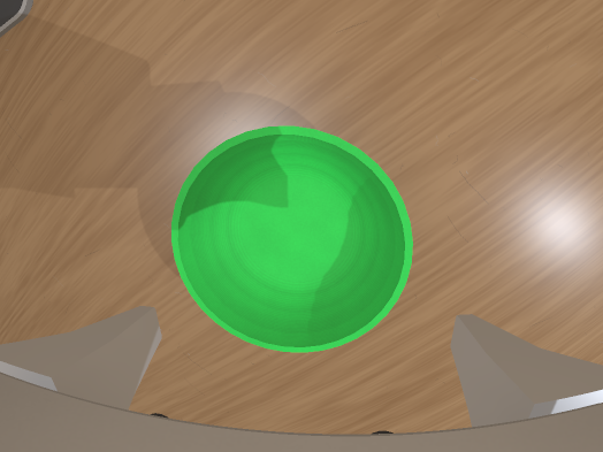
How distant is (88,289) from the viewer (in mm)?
200

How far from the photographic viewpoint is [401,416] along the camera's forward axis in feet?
0.667

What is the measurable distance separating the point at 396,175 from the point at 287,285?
2.77 inches

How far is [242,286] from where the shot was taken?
0.171 m

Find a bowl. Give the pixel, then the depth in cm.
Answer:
(291, 239), 16.9 cm

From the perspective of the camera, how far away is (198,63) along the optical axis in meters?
0.151

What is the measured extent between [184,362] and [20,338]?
0.492 feet

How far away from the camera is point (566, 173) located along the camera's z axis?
146 mm

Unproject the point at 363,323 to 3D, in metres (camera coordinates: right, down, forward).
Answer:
(0.025, 0.041, 0.153)

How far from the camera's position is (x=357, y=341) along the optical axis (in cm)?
18.7

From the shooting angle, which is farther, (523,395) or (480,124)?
(480,124)

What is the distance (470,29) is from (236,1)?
0.326ft

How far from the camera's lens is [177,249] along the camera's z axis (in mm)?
150

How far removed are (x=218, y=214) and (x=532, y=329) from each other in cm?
17.2

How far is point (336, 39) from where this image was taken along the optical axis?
0.465 feet

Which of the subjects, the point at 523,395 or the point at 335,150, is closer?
the point at 523,395

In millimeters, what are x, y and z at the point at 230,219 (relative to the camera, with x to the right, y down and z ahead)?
(-31, -3, 166)
